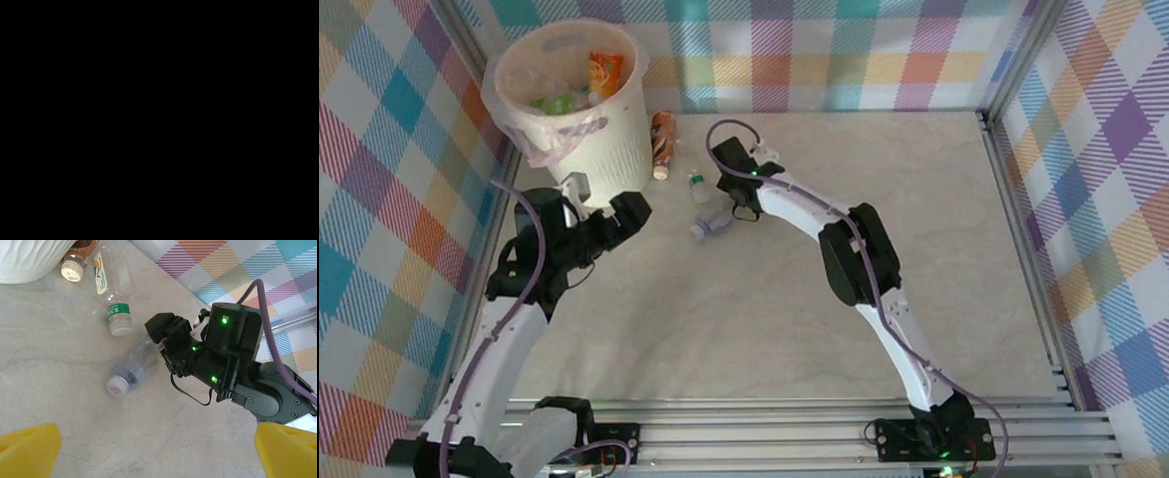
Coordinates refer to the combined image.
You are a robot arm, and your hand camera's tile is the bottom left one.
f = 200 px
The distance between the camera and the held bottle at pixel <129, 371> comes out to 33.1 centimetres.
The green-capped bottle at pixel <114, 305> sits 33.7 centimetres from the camera.
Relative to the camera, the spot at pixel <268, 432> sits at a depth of 8.0 centimetres.
